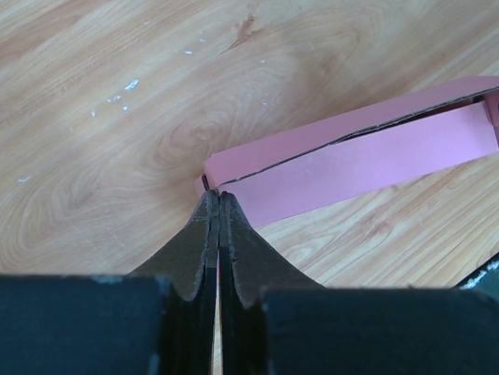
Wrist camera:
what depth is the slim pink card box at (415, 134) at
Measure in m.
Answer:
0.160 metres.
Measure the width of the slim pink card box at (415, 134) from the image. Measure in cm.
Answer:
3.4 centimetres.
